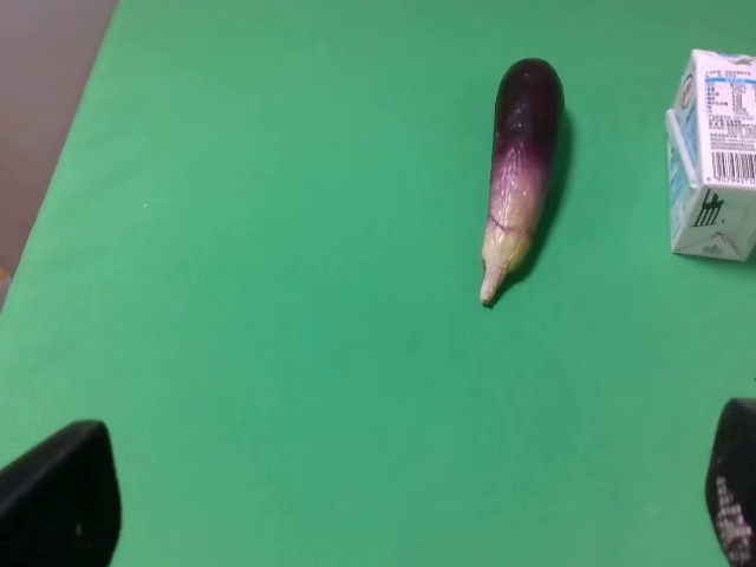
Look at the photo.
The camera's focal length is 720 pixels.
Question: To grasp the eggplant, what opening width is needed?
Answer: 1.3 inches.

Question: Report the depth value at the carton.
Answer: 14.6 inches.

